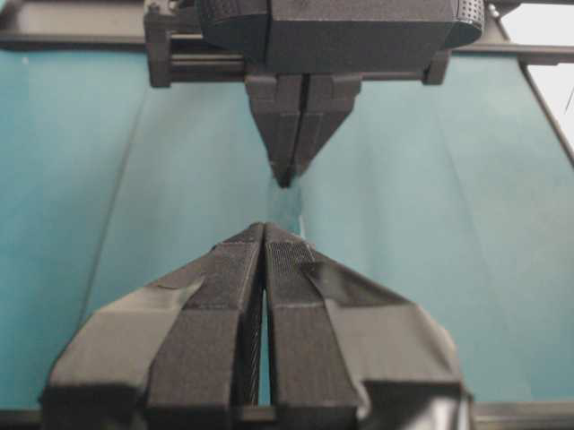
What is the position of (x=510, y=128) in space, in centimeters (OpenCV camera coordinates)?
(23.9, -8.5, 58.1)

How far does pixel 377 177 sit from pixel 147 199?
8.11 inches

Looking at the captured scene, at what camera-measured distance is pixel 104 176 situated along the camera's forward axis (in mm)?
511

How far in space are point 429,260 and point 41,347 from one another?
0.958ft

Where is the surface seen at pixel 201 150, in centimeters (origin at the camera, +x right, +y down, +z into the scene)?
(-7.1, -5.8, 53.7)

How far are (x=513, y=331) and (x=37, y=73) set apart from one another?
21.65 inches

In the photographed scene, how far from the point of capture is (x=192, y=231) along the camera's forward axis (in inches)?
18.24

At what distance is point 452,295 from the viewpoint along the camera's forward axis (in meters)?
0.425

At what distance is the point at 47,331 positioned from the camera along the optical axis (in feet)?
1.295

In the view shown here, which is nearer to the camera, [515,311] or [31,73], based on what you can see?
[515,311]

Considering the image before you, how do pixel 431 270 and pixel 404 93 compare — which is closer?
pixel 431 270

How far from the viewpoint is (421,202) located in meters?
0.498

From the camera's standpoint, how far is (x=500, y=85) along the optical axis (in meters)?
0.641

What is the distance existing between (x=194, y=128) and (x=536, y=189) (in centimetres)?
32.6

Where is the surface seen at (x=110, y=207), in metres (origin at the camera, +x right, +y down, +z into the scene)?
(-0.140, -0.004, 0.482)

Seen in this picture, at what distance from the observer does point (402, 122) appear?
0.585 m

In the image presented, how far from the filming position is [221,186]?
0.501 m

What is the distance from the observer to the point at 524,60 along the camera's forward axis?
0.689 meters

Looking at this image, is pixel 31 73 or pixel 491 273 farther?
pixel 31 73

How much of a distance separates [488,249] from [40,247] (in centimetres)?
35.6

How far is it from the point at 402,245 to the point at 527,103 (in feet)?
0.891
